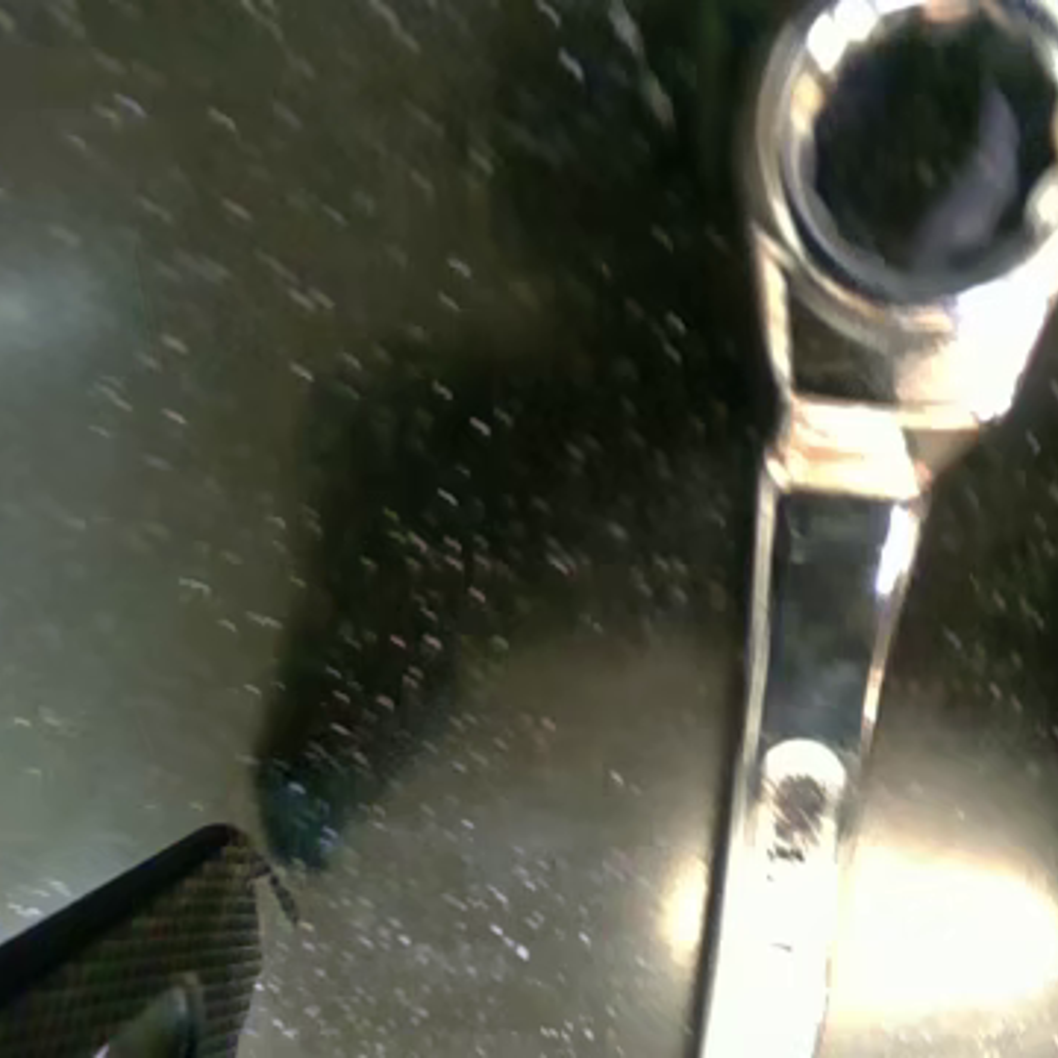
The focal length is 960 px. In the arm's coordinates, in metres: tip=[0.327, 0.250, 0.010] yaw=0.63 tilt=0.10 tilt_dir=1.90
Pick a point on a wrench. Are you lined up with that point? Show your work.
Wrench: pixel (821, 662)
Spot straight below the gripper: (679, 870)
Error right in the picture ≈ 0.013 m
Error up in the picture ≈ 0.026 m
Picture right, in the arm's axes = (cos(yaw), sin(yaw)) = (cos(0.63), sin(0.63)) = (0.808, 0.589)
Picture up, in the arm's axes = (-sin(yaw), cos(yaw)) = (-0.589, 0.808)
Move = error right × picture right + error up × picture up = 0.013 × (0.808, 0.589) + 0.026 × (-0.589, 0.808) = (-0.005, 0.029) m
Goal = tip + move = (0.327, 0.250) + (-0.005, 0.029) = (0.322, 0.279) m
Length of the move = √((-0.005)² + 0.029²) = 0.029 m
Lined up (within 0.02 m)? 0.029 ≥ 0.02, so no
